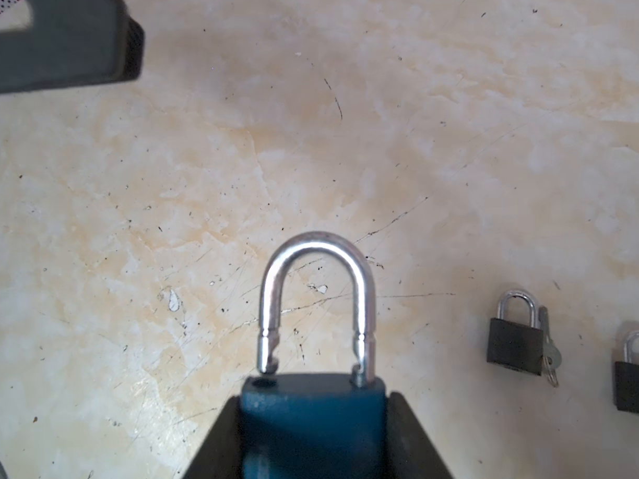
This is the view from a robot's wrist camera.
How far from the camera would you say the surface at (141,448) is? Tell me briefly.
Maybe 24.9 centimetres.

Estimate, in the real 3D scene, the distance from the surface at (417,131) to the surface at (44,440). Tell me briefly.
Looks like 36.7 centimetres.

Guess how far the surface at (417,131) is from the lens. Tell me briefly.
Somewhere near 30.8 centimetres.

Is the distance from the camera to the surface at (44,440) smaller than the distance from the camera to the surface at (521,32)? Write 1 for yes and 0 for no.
1

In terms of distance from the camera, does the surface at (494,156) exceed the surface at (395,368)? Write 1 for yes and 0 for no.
1

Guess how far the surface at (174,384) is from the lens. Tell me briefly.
26.0 centimetres or so.

